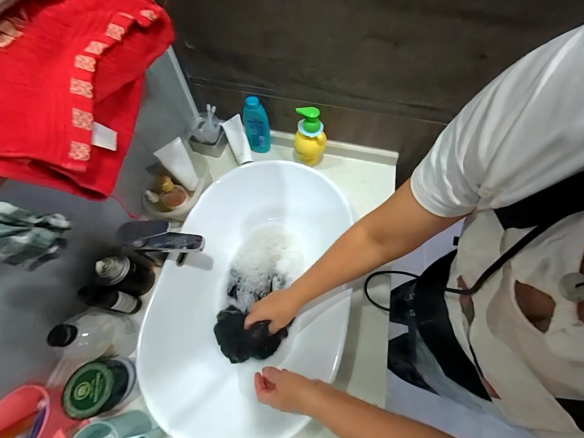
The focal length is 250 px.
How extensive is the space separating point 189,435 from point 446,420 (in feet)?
2.863

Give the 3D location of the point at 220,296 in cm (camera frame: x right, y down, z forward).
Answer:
(-17.4, 18.9, 60.3)

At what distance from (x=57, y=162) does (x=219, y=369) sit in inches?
17.89

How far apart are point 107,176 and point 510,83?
1.410 feet

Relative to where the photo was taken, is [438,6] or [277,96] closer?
[438,6]

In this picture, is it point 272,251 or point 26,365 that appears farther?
point 272,251

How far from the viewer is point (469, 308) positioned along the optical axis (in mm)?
310

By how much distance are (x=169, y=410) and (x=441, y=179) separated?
535mm

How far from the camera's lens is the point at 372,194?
2.197 ft

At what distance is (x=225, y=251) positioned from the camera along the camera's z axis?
2.127ft

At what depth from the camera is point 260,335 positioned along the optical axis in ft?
1.751

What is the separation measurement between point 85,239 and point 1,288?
0.487 ft

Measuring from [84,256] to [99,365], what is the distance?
0.205 meters

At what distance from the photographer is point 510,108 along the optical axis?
199 mm

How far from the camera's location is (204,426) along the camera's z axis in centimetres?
40.9

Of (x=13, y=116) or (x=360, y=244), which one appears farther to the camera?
(x=360, y=244)

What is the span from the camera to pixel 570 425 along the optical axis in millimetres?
191

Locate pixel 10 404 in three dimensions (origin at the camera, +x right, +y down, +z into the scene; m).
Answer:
(-0.428, 0.281, 0.377)

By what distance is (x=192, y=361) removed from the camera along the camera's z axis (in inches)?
19.56

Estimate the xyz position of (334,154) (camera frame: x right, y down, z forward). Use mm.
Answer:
(123, -188, 721)

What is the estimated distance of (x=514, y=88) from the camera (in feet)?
0.647

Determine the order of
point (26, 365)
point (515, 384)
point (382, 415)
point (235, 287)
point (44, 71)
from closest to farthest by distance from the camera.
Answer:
point (515, 384) < point (44, 71) < point (382, 415) < point (26, 365) < point (235, 287)

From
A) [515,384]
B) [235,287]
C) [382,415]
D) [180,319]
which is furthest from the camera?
[235,287]
